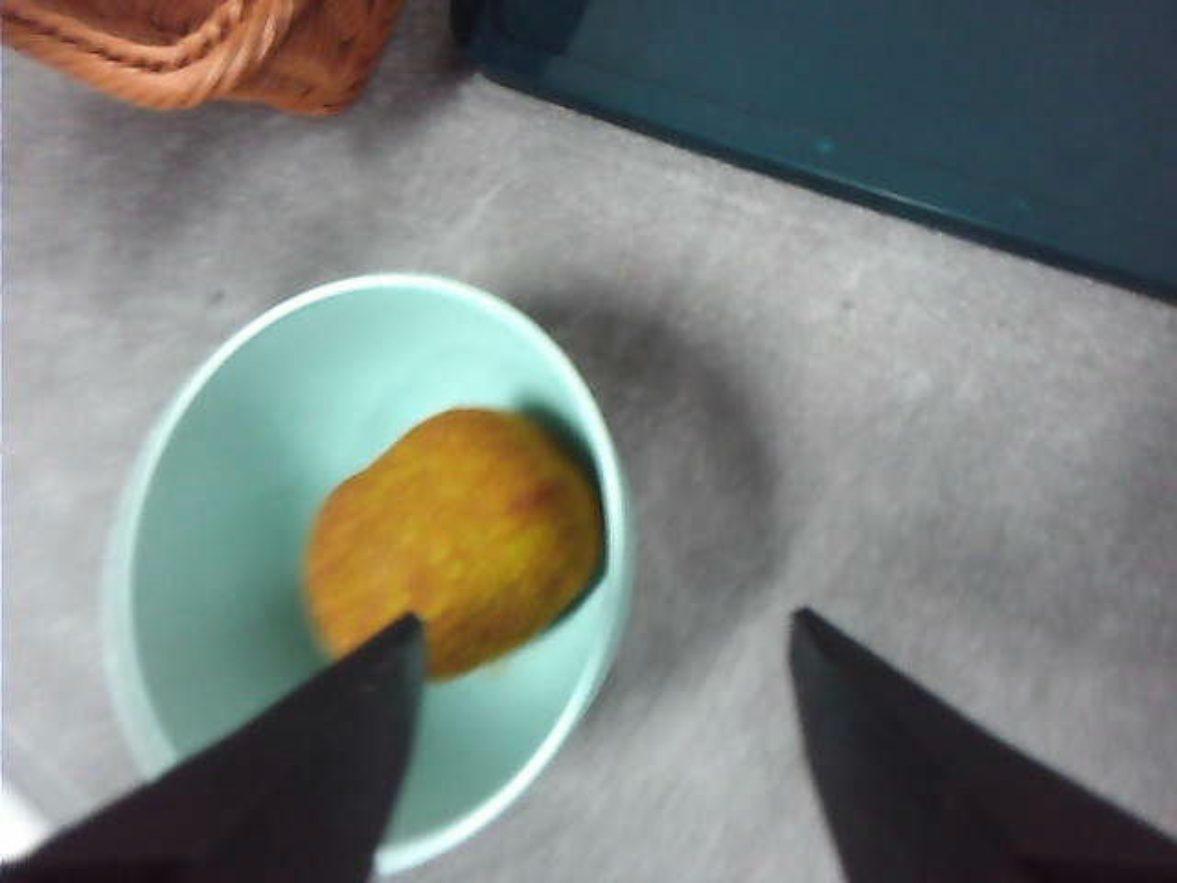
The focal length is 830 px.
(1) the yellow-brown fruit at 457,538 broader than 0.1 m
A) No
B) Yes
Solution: A) No
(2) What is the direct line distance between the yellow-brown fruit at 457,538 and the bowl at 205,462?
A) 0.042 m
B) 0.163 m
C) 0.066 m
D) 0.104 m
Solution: C) 0.066 m
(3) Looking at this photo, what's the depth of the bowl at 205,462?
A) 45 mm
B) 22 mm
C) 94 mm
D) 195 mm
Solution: D) 195 mm
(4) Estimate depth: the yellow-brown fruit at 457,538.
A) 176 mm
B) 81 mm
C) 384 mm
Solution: A) 176 mm
